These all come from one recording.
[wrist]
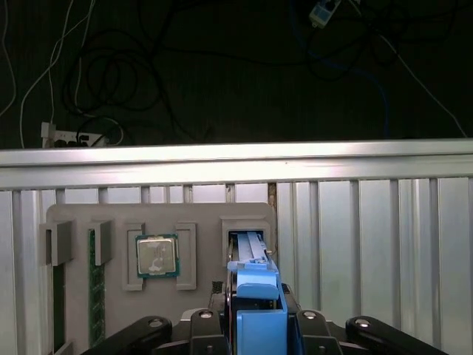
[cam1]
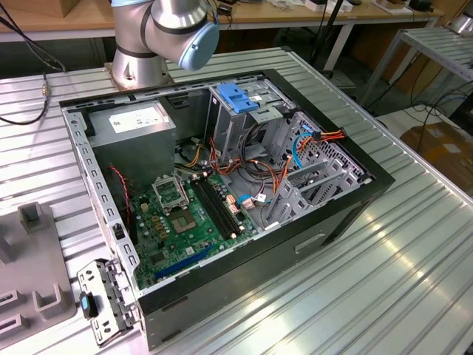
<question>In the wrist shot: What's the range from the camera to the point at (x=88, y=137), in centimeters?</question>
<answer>About 108.4cm.</answer>
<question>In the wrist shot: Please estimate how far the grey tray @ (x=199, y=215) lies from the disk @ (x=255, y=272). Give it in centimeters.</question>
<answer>About 13.6cm.</answer>
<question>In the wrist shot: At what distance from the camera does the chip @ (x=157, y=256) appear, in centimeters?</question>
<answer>About 25.5cm.</answer>
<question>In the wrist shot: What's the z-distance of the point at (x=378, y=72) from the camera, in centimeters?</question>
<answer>About 111.6cm.</answer>
